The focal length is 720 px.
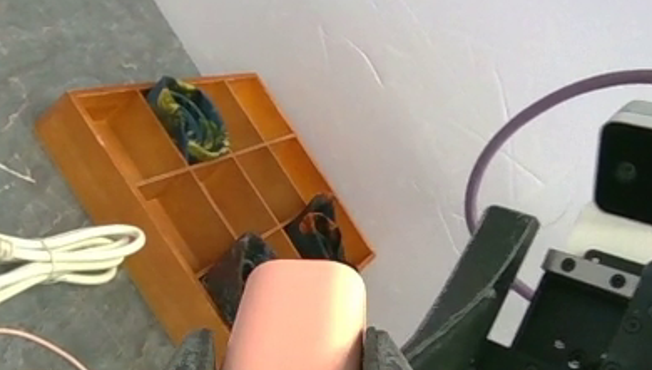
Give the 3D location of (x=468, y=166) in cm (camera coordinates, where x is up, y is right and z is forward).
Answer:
(1.9, 15.7, 81.1)

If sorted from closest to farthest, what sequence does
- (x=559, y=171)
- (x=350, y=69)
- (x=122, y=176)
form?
(x=122, y=176) < (x=559, y=171) < (x=350, y=69)

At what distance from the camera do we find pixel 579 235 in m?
0.30

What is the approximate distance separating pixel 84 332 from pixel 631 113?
0.38 m

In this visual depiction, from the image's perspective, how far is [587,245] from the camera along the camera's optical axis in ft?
0.97

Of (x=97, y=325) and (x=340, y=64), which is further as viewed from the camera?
(x=340, y=64)

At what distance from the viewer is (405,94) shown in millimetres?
824

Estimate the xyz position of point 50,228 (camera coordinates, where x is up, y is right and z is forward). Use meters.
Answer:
(-0.032, -0.202, 0.523)

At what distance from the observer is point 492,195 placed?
31.71 inches

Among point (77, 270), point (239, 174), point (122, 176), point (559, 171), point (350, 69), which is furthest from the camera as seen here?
point (350, 69)

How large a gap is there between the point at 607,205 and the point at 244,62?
25.40 inches

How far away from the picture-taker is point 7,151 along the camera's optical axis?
532mm

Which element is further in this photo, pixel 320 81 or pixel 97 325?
pixel 320 81

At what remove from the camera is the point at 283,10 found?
860 millimetres

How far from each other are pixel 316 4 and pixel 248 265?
37.0cm

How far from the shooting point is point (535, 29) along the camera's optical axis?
0.77 meters

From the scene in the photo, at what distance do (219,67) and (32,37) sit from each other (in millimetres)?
290

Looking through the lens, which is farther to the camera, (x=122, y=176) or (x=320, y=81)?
(x=320, y=81)

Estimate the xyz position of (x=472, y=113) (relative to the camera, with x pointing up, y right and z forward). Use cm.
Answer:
(7.6, 15.8, 80.1)

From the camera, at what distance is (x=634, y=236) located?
288 millimetres

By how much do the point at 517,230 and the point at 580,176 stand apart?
526 mm

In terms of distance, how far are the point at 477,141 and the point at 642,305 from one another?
552 mm

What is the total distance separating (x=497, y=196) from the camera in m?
0.80
